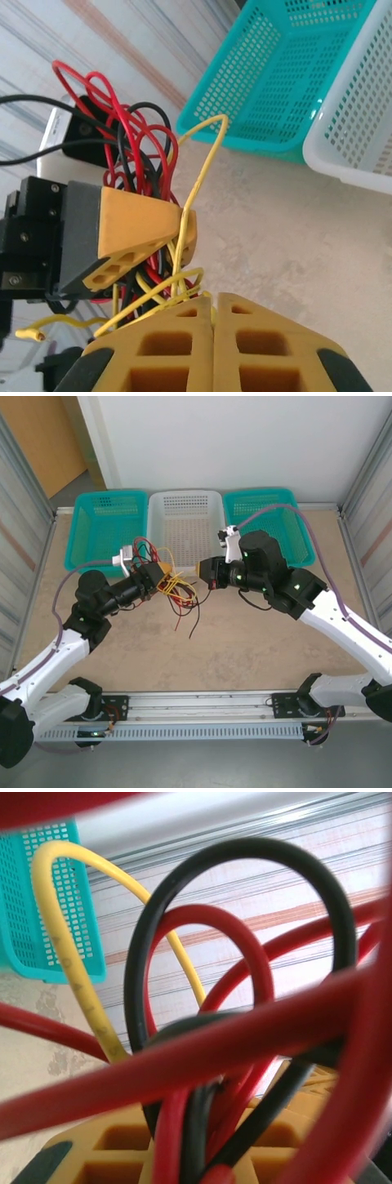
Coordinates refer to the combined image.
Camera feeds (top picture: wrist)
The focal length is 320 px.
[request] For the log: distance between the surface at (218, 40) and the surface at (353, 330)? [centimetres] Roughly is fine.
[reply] 72
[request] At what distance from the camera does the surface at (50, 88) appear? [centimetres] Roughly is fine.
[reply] 61
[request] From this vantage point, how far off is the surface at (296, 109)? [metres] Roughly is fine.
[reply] 0.54
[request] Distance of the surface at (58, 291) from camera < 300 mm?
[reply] yes
